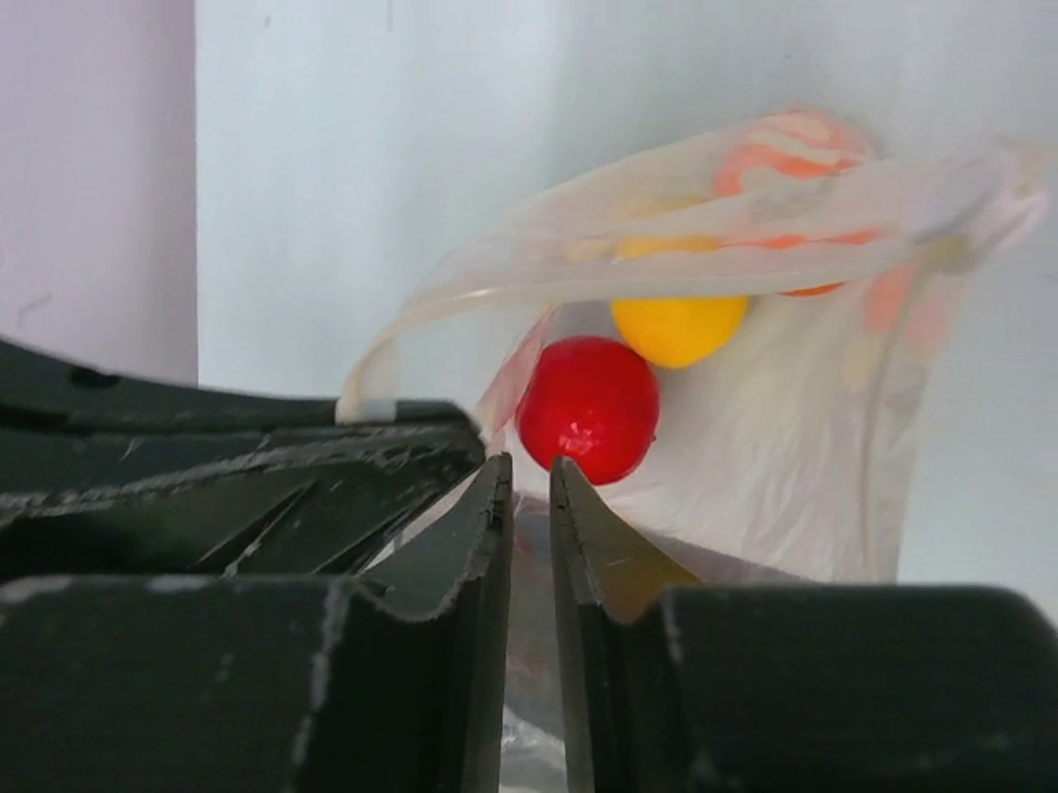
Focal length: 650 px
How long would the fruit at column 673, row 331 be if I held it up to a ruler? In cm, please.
Roughly 5.3 cm.
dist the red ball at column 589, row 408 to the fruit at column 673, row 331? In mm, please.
roughly 52 mm
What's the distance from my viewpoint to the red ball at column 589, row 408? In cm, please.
The red ball at column 589, row 408 sits about 28.4 cm away.
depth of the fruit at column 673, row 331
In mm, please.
Depth: 290 mm.
